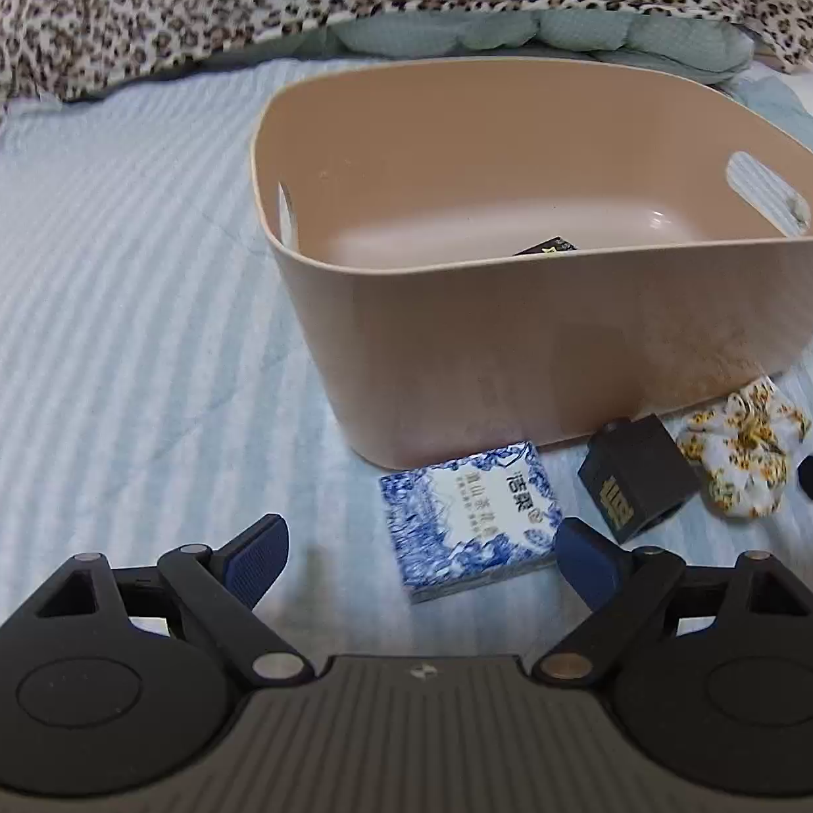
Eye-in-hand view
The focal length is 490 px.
In which horizontal direction must the black cube near column 637, row 475 be translated to be centred in the frame?
=> left
camera-relative depth of the beige plastic bin near column 402, row 185 versus the blue-and-white floral tissue pack: farther or closer?
=> farther
in the image, relative to the black cube near column 637, row 475, is the blue-and-white floral tissue pack left or right?
=> left
